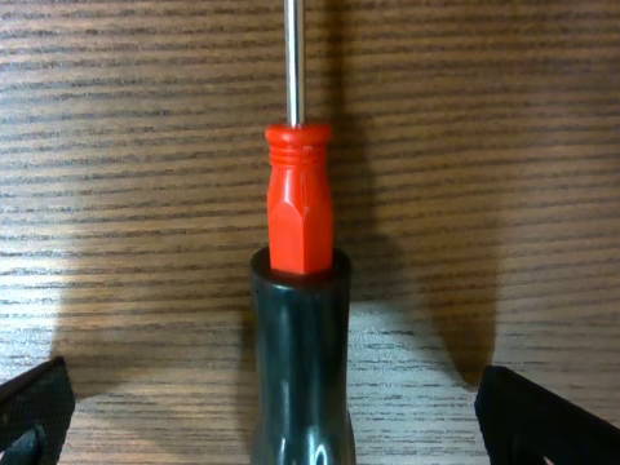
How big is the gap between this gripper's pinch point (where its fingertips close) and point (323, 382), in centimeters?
2.3

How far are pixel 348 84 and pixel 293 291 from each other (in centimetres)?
3.6

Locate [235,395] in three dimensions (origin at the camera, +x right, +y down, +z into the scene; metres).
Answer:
(-0.018, 0.039, 0.099)

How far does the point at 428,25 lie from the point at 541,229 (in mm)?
47

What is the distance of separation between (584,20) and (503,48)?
13 millimetres

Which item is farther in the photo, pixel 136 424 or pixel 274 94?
pixel 136 424

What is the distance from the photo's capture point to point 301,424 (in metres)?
0.078

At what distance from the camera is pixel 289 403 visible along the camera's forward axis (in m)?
0.076

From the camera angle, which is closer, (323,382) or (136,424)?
(323,382)

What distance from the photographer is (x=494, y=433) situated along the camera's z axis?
3.60 inches

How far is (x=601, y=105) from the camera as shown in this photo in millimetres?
78

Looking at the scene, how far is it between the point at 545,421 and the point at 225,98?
7.8 cm

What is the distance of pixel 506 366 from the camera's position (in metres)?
0.103

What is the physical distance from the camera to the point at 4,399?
68 mm

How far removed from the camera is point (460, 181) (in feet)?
0.268

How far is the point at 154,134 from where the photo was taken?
72 mm

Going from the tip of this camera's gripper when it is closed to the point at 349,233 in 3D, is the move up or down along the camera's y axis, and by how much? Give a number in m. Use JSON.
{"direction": "up", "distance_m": 0.034}

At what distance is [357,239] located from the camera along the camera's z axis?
0.084 metres

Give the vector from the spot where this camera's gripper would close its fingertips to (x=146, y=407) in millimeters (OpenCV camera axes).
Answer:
(-31, 8, 3)

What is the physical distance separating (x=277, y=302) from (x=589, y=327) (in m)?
0.076

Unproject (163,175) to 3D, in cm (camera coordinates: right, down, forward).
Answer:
(-2.7, -1.1, 7.5)

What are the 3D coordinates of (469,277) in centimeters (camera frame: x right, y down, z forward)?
(3.3, 0.9, 9.1)

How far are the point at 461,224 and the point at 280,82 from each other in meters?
0.045

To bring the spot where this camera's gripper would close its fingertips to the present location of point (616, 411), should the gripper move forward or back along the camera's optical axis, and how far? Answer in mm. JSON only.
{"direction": "forward", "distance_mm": 18}

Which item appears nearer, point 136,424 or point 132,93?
point 132,93
